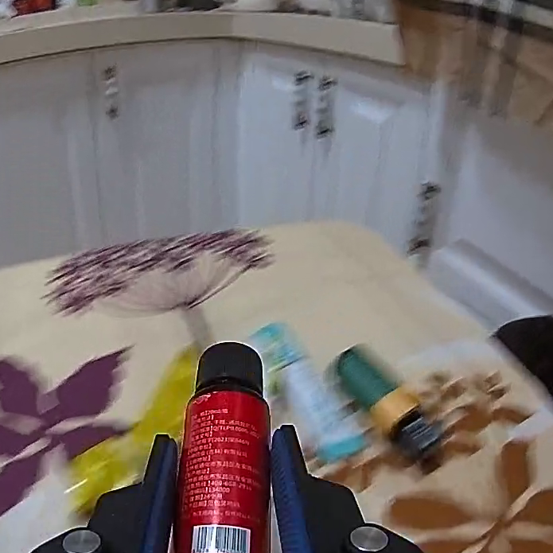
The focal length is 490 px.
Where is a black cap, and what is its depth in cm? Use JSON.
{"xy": [227, 362], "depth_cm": 12.7}
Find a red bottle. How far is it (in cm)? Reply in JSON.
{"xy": [223, 480], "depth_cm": 9.6}
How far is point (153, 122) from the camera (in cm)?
103.3
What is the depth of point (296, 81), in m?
0.84
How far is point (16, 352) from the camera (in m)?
0.28
